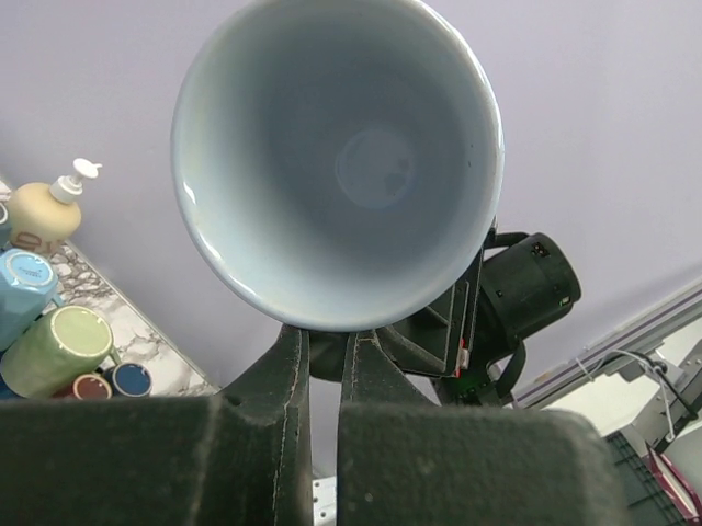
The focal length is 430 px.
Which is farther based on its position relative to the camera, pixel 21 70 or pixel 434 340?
pixel 21 70

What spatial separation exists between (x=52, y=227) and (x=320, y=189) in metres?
0.54

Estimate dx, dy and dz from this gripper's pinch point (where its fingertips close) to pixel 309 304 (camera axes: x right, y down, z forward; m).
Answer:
(-0.006, -0.009, -0.029)

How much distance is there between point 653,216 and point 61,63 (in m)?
0.92

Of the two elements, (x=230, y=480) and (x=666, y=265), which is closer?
(x=230, y=480)

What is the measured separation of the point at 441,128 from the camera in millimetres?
124

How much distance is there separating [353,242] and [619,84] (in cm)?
61.4

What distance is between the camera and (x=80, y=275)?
2.185ft

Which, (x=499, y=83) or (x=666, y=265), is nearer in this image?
(x=499, y=83)

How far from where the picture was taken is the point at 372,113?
13.8 cm

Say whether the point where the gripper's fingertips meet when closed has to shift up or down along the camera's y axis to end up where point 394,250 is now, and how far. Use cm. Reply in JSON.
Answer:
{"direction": "up", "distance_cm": 2.4}

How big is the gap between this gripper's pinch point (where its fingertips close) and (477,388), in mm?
211

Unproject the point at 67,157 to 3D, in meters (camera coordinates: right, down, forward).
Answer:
(-0.464, -0.180, 0.688)

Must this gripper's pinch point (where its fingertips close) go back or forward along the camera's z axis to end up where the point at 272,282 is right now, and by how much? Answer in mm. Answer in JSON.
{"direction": "back", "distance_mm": 27}

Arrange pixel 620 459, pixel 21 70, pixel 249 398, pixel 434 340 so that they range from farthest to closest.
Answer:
1. pixel 620 459
2. pixel 21 70
3. pixel 434 340
4. pixel 249 398

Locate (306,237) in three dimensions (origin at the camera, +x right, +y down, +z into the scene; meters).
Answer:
(-0.016, -0.010, 0.144)

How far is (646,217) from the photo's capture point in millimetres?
641

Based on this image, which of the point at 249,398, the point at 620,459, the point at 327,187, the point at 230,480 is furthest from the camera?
the point at 620,459

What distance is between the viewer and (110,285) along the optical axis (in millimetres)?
750

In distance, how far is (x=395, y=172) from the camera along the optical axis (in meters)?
0.15

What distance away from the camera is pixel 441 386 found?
0.34m

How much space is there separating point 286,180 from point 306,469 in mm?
97

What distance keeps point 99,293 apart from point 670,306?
35.55 inches

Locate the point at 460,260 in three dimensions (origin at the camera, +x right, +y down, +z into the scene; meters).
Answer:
(0.027, -0.002, 0.108)

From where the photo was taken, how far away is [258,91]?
12.5 cm

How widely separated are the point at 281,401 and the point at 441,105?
3.54 inches

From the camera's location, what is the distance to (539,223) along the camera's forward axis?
25.82 inches
